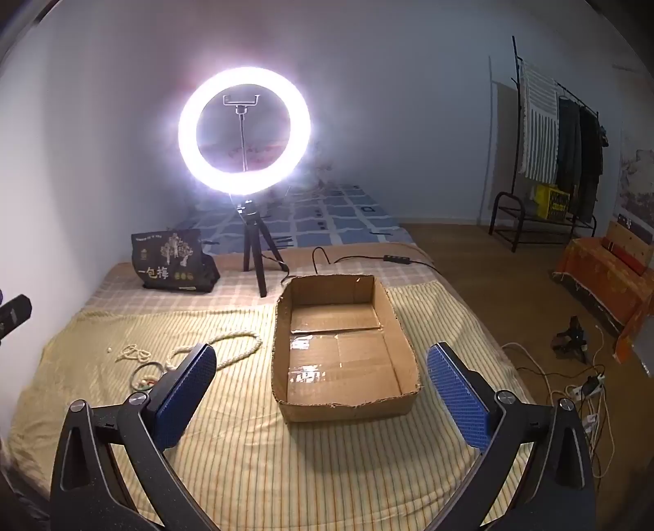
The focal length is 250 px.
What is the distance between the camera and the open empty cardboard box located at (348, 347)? roughly 38.0 centimetres
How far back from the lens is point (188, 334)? roughly 40.9 centimetres
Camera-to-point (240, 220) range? roughly 100.1 centimetres
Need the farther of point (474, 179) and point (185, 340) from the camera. point (474, 179)
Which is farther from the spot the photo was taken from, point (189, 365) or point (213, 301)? point (213, 301)
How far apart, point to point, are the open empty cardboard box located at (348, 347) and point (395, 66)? roughly 182.5 centimetres
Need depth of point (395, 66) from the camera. roughly 125.1 centimetres
